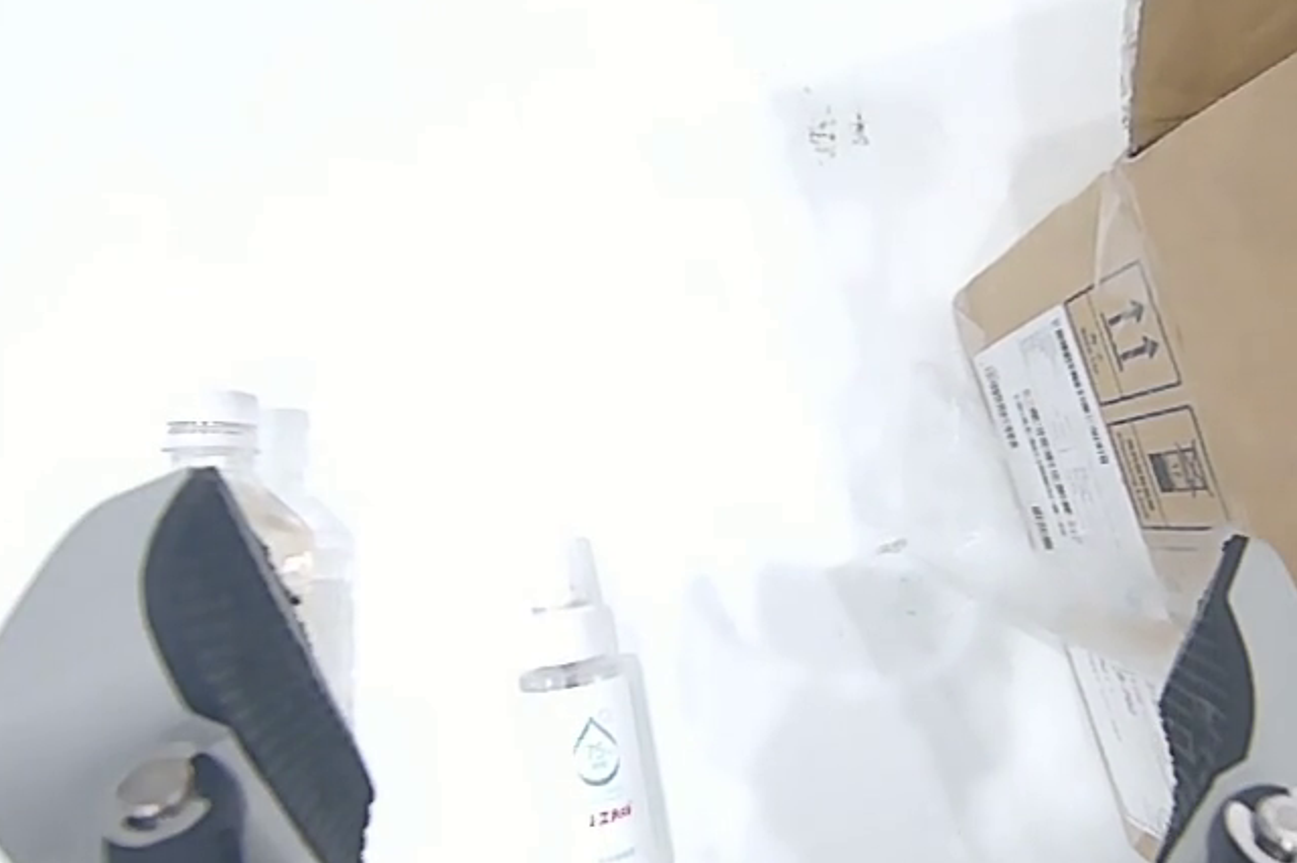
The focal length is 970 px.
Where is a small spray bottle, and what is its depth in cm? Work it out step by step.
Pixel: (580, 693)
Edges: (522, 746), (640, 724)
Size in pixels = sqrt((640 - 522)^2 + (746 - 724)^2) = 120 px
Real size: about 4.2 cm
Depth = focal length * real size / size in pixels = 970 * 4.2 / 120 = 34.0 cm
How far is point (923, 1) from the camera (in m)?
0.391
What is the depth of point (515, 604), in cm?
37.8
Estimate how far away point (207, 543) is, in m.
0.103
